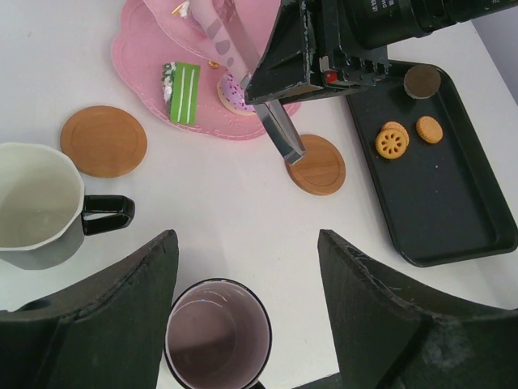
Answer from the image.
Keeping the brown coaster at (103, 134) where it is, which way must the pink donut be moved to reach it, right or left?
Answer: left
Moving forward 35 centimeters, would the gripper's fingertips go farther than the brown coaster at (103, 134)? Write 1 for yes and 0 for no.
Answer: 1
